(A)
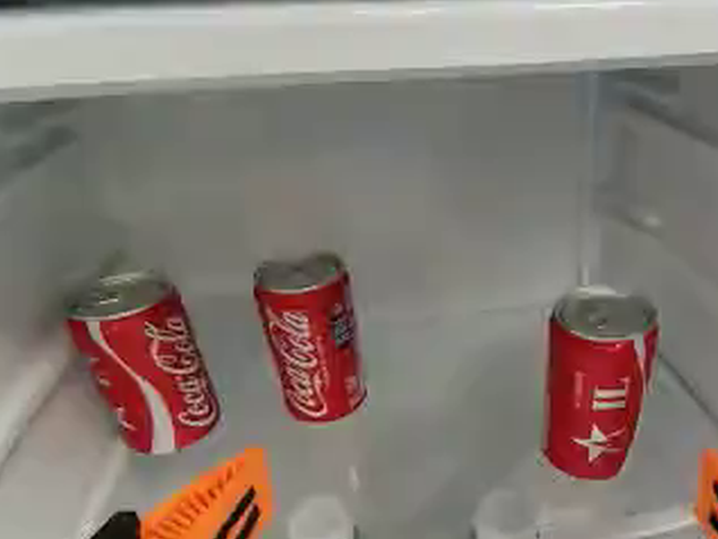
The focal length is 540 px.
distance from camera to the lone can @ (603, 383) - 25.3 cm
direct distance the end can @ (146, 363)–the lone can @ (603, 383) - 25.4 cm
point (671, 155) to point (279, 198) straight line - 29.3 cm
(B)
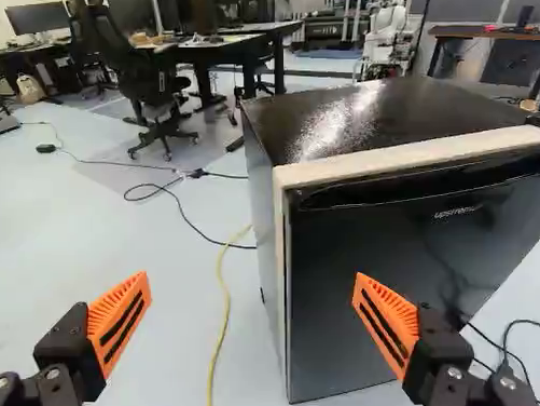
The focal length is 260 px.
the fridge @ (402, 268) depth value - 43.0 cm
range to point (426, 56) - 287.7 cm
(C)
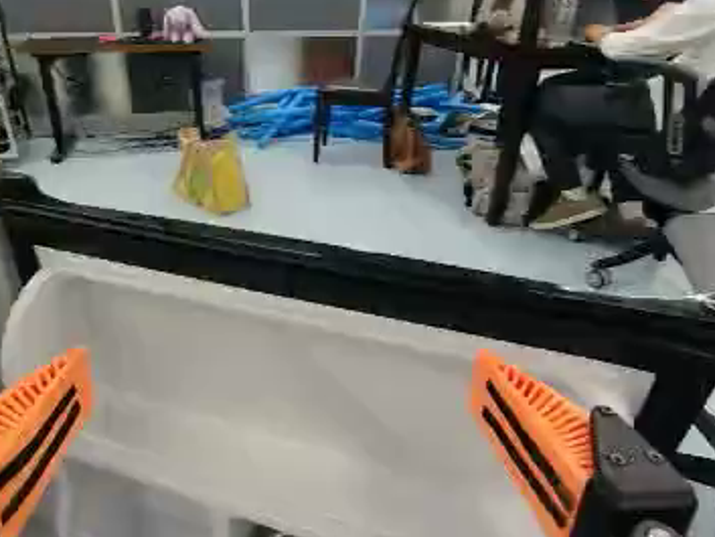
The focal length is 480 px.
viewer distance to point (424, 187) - 271.0 cm
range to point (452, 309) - 27.8 cm
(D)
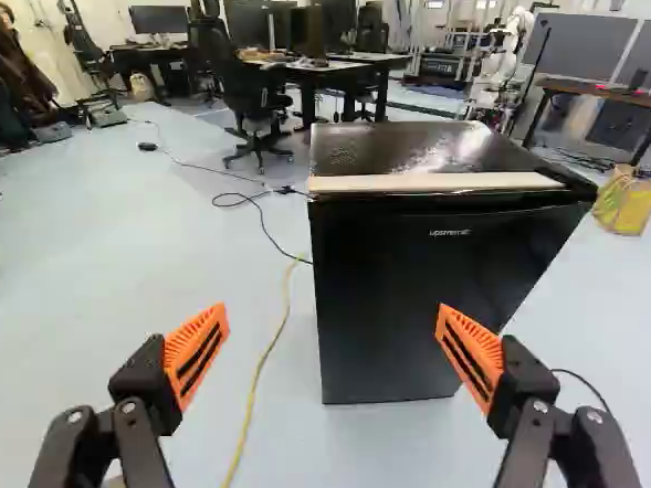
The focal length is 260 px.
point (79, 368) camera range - 99.2 cm
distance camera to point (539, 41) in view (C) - 205.5 cm
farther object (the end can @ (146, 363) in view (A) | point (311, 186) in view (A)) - point (311, 186) in view (A)
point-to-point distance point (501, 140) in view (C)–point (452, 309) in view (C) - 205.1 cm
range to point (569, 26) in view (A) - 15.9 cm
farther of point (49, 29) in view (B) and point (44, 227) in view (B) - point (49, 29) in view (B)
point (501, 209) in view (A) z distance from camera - 46.8 cm
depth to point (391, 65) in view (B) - 267.3 cm
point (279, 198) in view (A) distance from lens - 46.0 cm
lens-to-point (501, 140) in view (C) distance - 217.1 cm
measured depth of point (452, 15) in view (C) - 382.6 cm
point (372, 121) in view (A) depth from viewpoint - 44.3 cm
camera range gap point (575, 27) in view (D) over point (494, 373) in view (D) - 213.6 cm
